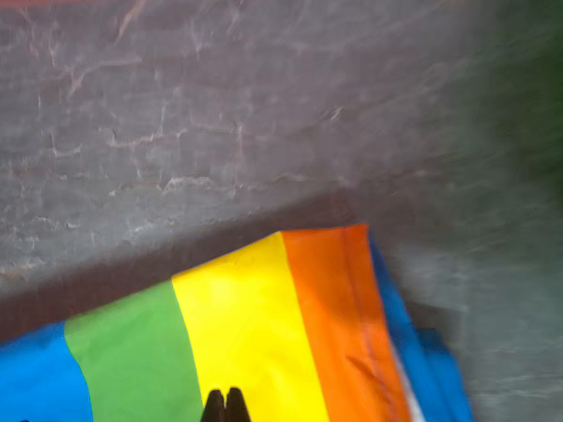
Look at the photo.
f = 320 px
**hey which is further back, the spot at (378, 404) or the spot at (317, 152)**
the spot at (317, 152)

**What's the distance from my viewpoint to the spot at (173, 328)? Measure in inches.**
about 6.5 in

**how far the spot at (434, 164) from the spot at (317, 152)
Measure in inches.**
about 2.8 in

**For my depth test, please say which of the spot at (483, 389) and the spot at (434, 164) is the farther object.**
the spot at (434, 164)

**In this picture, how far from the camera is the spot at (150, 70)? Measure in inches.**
about 10.1 in

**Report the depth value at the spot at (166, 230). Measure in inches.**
about 8.8 in

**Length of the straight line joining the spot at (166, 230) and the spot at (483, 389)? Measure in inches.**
about 8.3 in

